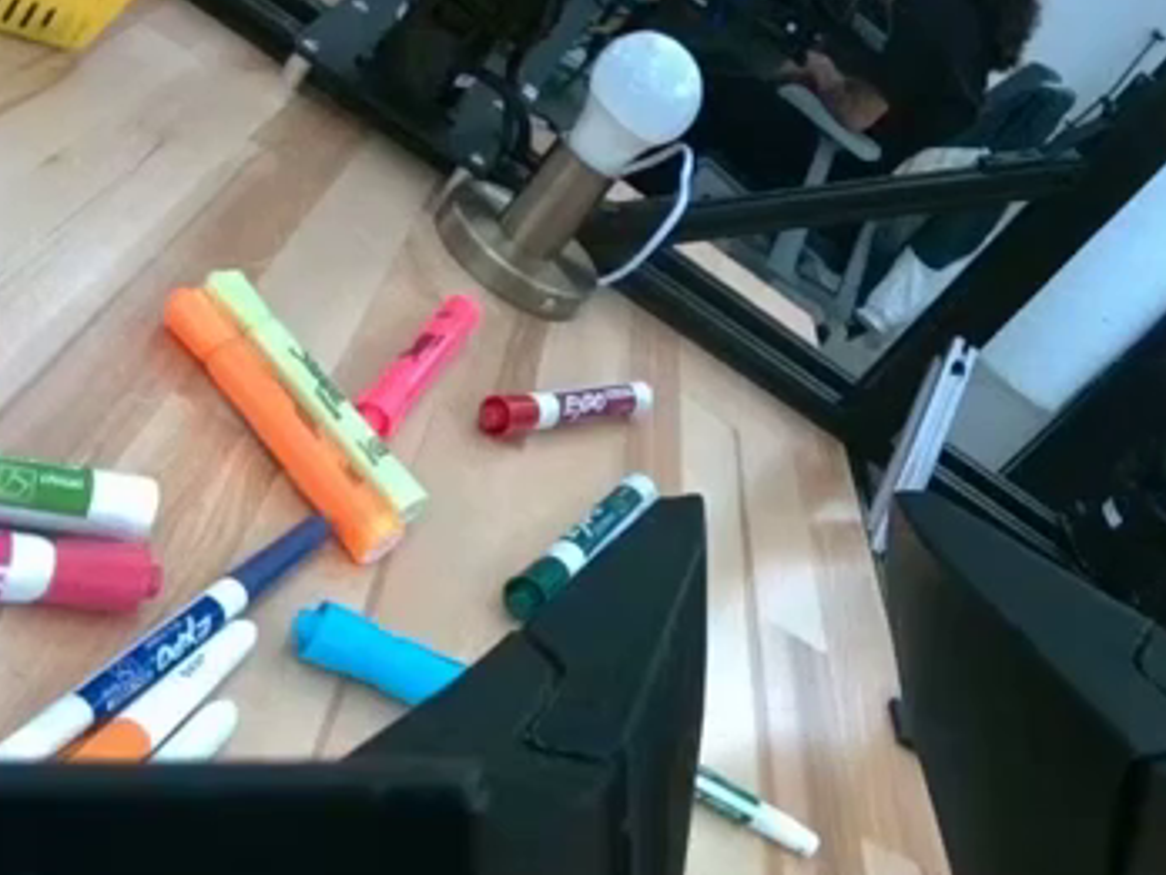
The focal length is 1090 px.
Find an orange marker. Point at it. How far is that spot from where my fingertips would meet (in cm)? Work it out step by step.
Where the fingertips would meet: pixel (808, 548), depth: about 11.0 cm
Orange marker: pixel (340, 494), depth: about 36.6 cm
Ahead = object depth - fingertip depth = 36.6 - 11.0 = 25.6 cm
Right of the fingertips: about -13.4 cm
Down from the fingertips: about 2.7 cm
Straight-line distance = sqrt(ahead^2 + right^2 + down^2) = sqrt(25.6^2 + (-13.4)^2 + 2.7^2) = 29.0 cm
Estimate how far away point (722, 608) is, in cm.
49.3
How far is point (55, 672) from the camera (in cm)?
27.1
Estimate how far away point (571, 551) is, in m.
0.43
